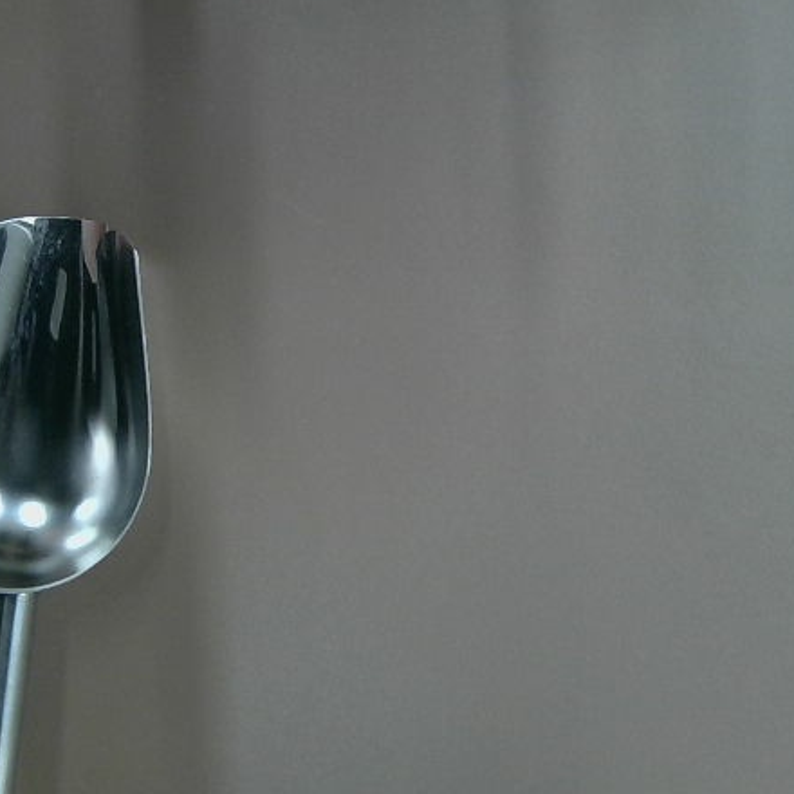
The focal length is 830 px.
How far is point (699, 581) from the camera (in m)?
0.36
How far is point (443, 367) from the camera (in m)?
0.35
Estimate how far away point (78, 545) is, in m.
0.32
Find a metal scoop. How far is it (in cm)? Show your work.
Pixel: (27, 406)
Edges: (20, 219), (20, 702)
Apparent size = 702 - 219 = 483 px
Physical size: about 19.0 cm
Depth = focal length * physical size / apparent size = 830 * 19.0 / 483 = 32.7 cm
